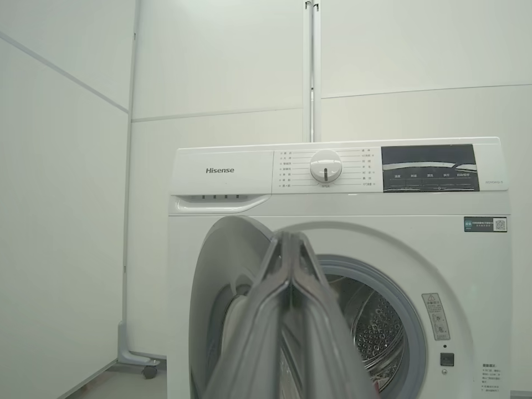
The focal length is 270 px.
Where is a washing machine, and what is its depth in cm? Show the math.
Position in the image: (394, 204)
Edge pixels: (168, 268), (511, 268)
Apparent size = 511 - 168 = 343 px
Real size ~ 56.8 cm
Distance from the camera = focal length * real size / apparent size = 270 * 56.8 / 343 = 44.7 cm
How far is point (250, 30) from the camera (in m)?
1.016
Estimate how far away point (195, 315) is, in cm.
46.1
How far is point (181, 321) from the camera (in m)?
0.474
